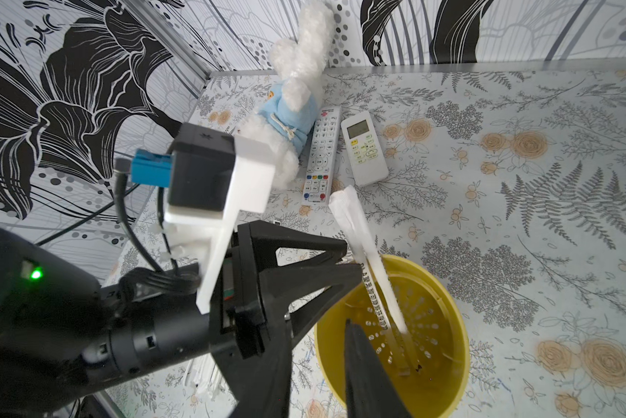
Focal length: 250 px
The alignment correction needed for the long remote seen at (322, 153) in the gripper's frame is 0.5 cm right and 4.3 cm down.
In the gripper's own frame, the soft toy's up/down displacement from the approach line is 0.7 cm up.
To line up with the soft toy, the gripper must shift left.
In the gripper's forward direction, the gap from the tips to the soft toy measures 34.8 cm.
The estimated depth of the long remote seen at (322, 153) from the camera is 43.8 cm.
